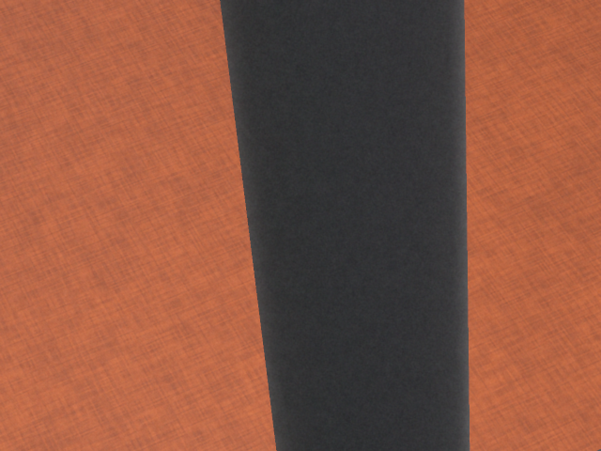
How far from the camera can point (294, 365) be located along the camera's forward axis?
2.175 feet

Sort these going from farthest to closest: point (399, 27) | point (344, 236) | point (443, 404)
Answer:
point (443, 404) → point (344, 236) → point (399, 27)

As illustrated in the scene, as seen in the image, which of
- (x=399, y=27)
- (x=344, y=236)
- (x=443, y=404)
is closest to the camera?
(x=399, y=27)

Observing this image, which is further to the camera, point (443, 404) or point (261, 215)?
point (443, 404)

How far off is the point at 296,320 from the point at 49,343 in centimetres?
142.3

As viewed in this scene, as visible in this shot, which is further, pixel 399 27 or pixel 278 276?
pixel 278 276

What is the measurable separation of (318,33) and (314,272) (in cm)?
10.5

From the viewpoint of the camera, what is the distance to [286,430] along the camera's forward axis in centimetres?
69.9

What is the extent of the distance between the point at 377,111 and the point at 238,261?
154.3 centimetres

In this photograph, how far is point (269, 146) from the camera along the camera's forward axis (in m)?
0.591

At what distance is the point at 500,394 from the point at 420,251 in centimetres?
139.3

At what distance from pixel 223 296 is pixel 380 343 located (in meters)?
1.440

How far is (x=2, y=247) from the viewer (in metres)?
2.123

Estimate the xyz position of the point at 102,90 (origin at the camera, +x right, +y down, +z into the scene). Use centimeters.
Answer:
(-26.0, -17.7, 228.6)

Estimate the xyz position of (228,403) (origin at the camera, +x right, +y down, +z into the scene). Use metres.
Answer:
(-0.082, 0.203, 1.980)

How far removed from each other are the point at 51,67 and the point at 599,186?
0.737 metres

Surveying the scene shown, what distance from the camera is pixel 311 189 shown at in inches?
23.34

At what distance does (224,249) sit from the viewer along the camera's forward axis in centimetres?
211.9

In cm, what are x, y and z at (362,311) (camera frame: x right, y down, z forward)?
(2.2, 3.1, 62.9)

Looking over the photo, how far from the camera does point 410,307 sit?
63.3 centimetres

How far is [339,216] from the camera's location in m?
0.599

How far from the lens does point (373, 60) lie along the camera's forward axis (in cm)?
55.6

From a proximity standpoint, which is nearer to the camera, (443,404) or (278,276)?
(278,276)
